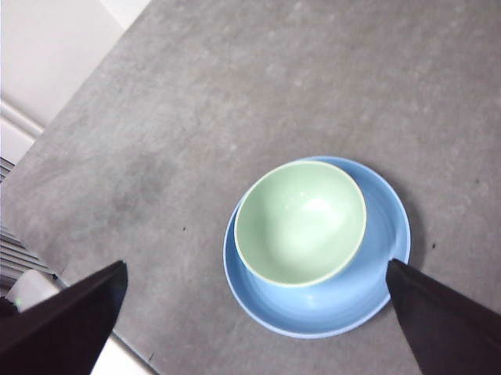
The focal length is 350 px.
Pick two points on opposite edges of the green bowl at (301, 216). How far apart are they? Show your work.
Real size ≈ 13.1 cm
Edges: (236, 223), (365, 223)
Apparent size = 365 − 236 = 129 px
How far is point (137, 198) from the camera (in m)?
0.54
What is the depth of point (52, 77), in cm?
130.7
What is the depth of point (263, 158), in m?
0.47
